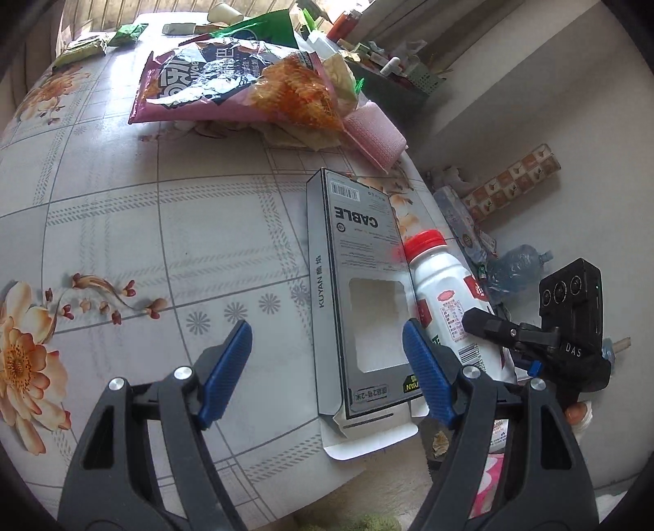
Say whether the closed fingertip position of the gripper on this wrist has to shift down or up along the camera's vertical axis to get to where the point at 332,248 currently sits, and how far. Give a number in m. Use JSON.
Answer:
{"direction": "up", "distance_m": 0.043}

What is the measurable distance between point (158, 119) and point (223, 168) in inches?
2.88

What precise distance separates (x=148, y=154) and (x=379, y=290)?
8.57 inches

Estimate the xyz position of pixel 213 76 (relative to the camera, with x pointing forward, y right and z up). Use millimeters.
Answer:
(164, -104, 165)

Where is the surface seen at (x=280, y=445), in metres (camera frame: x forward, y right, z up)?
(0.123, -0.030, -0.116)

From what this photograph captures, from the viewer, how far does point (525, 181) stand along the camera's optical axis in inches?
41.83

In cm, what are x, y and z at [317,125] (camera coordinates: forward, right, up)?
(22.0, -1.1, 13.1)

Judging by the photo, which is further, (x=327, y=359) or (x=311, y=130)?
(x=311, y=130)

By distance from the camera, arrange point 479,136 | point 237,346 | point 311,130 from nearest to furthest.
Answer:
point 237,346 → point 311,130 → point 479,136

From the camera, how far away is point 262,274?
169mm

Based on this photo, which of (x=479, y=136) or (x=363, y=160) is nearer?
(x=363, y=160)

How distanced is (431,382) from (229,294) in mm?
127

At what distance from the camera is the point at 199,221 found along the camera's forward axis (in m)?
0.159

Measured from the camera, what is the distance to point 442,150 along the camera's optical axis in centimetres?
127.7

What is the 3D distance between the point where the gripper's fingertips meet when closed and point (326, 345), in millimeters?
34

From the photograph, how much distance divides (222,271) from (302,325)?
2.59 inches

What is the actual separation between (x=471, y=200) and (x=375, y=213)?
1.493 m

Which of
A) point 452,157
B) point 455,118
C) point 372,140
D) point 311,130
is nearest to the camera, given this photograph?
point 311,130

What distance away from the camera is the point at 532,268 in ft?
3.540

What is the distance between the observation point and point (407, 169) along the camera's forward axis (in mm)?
341

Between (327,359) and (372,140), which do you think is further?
(372,140)

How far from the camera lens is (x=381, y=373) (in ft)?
0.503

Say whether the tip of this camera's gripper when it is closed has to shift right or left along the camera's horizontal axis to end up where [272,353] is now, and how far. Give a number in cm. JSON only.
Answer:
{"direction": "left", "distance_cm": 3.5}

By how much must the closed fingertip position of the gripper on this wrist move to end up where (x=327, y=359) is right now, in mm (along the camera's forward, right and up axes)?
(24, -1, -30)

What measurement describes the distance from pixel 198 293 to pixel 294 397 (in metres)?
0.090

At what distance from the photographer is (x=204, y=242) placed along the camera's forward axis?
15.5 centimetres

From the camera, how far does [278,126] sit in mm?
216
